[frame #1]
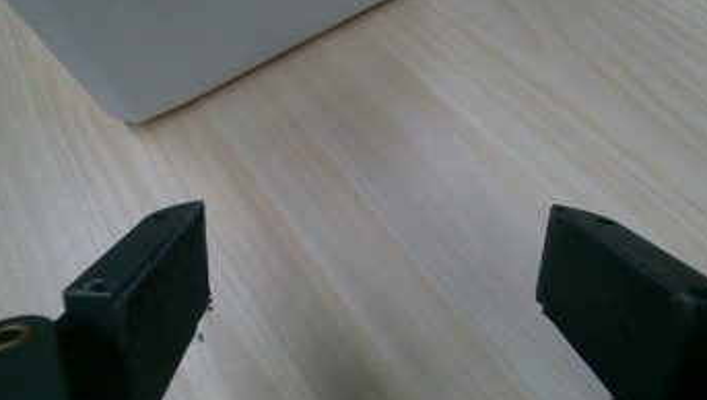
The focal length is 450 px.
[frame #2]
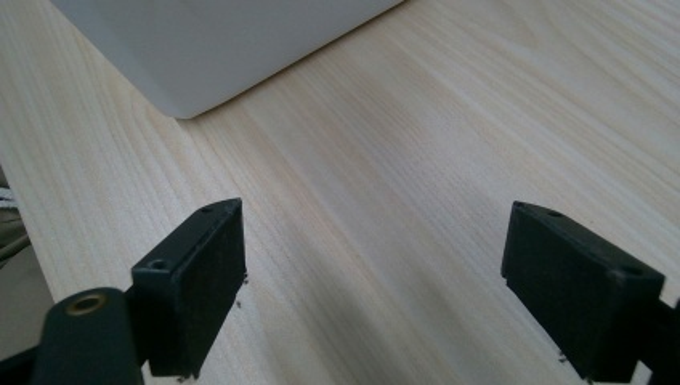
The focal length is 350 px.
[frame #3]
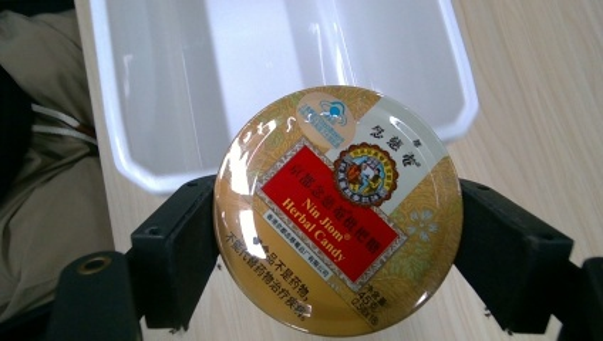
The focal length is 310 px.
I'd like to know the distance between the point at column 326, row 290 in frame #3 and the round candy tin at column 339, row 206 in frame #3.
22 millimetres.

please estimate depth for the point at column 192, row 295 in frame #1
90 millimetres.

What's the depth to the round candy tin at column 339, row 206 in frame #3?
80 millimetres.

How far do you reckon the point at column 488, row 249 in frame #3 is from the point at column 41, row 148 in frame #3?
412 millimetres.

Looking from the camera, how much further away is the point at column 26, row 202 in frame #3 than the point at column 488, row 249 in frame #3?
227 millimetres.

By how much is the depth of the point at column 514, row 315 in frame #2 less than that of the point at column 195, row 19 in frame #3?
161 millimetres.

